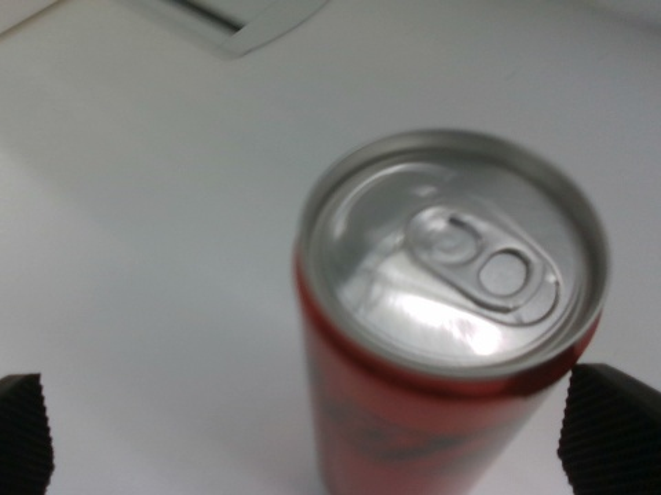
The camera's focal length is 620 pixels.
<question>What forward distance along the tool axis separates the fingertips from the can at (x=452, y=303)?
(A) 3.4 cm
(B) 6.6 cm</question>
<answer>(A) 3.4 cm</answer>
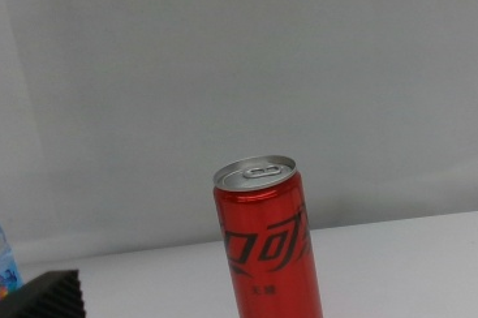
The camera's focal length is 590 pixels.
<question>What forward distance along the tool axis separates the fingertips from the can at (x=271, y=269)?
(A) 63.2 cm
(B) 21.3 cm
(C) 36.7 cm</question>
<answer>(B) 21.3 cm</answer>
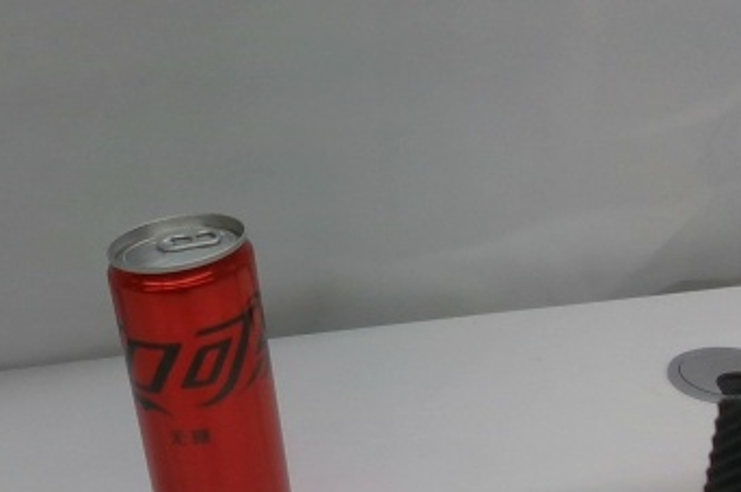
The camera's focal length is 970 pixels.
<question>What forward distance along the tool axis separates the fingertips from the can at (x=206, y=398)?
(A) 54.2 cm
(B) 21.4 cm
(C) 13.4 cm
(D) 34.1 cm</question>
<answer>(B) 21.4 cm</answer>
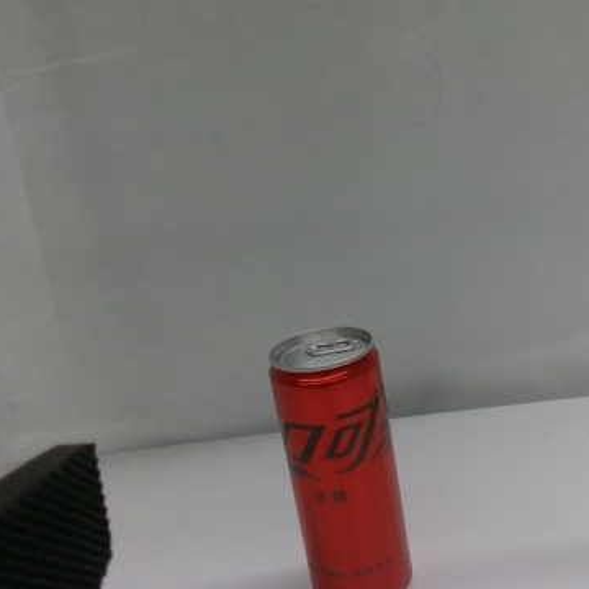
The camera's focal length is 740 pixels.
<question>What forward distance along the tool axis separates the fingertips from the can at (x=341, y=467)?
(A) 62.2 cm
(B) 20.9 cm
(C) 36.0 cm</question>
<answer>(B) 20.9 cm</answer>
